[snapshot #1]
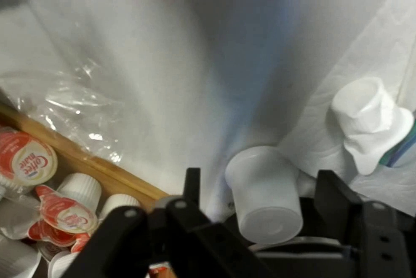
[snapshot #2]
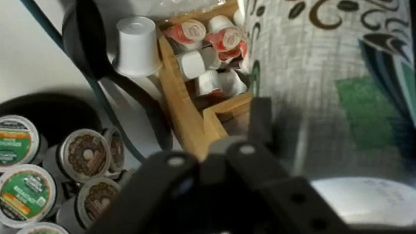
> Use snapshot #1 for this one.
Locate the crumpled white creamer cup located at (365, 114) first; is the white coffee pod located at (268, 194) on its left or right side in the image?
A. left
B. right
A. left
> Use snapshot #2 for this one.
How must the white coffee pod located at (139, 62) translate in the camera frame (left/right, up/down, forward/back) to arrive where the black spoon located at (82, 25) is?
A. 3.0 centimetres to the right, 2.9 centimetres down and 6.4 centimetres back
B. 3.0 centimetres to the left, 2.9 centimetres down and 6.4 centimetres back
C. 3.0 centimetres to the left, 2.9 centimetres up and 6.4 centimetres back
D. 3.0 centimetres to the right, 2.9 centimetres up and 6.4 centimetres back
C. 3.0 centimetres to the left, 2.9 centimetres up and 6.4 centimetres back
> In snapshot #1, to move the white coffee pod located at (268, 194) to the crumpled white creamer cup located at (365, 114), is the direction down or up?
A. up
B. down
A. up
